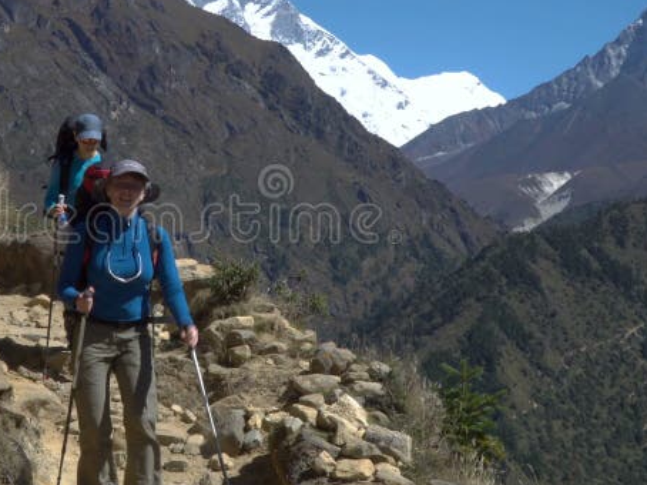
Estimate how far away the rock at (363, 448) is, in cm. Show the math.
Endpoints: (340, 451), (381, 452)
Real span ≈ 33.9 cm
Apparent span = sqrt((381 - 340)^2 + (452 - 451)^2) = 41 px
Focal length ≈ 950 px
Depth = focal length * real span / apparent span = 950 * 33.9 / 41 = 785.5 cm
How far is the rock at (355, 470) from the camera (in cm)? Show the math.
Endpoints: (332, 470), (375, 470)
Real span ≈ 34.4 cm
Apparent span = 375 - 332 = 43 px
Depth = focal length * real span / apparent span = 950 * 34.4 / 43 = 760.0 cm
